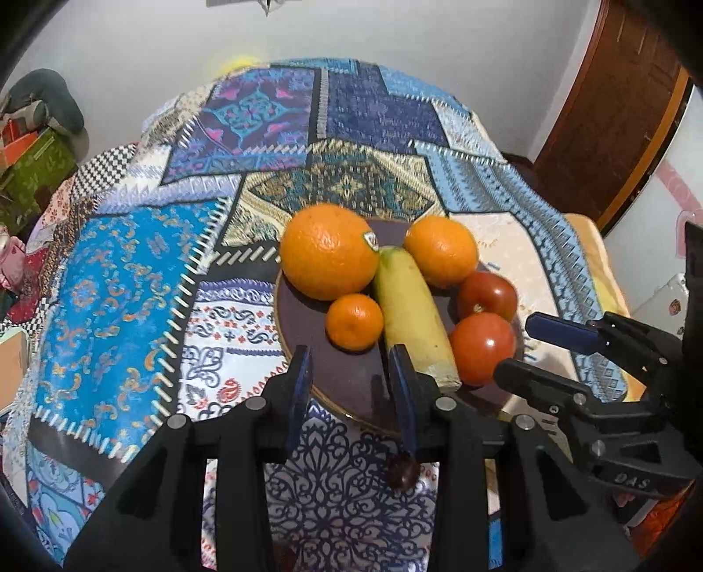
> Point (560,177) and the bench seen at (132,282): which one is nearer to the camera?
The bench seen at (132,282)
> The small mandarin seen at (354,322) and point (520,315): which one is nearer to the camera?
The small mandarin seen at (354,322)
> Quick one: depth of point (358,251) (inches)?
6.4 inches
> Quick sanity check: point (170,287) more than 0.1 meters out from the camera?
Yes
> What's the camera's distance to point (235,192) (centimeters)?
26.2 centimeters
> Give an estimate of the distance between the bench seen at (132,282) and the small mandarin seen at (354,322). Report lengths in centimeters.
19.4 centimeters
